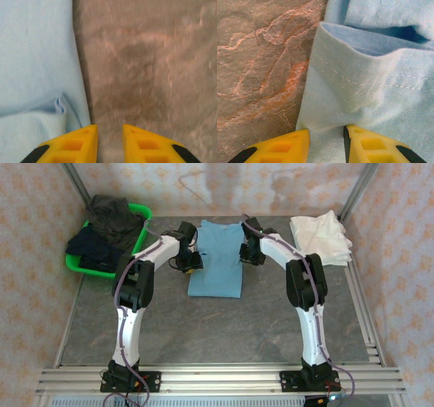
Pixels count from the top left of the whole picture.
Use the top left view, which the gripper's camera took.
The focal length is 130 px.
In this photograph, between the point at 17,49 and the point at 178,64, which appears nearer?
the point at 178,64

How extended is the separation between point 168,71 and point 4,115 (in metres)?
0.146

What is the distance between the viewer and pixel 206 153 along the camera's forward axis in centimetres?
9.8

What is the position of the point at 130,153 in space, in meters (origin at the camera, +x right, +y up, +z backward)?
(0.010, -0.036, -0.065)

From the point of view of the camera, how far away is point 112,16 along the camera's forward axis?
0.310 feet

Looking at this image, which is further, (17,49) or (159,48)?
(17,49)

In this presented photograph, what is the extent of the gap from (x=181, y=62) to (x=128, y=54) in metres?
0.037

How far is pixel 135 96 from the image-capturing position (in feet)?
0.331

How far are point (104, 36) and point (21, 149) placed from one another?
0.119 m

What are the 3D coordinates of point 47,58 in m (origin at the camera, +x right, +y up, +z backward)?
(-0.051, 0.018, -0.109)

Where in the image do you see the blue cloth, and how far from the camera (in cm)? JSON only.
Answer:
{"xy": [34, 61], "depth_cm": 11.1}

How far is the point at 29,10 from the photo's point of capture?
4.14 inches

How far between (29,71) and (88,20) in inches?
2.61

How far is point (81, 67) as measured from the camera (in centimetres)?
10.5

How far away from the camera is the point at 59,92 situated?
10.8 centimetres

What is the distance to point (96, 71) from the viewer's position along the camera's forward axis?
0.339ft

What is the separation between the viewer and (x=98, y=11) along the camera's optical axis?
9.6 cm
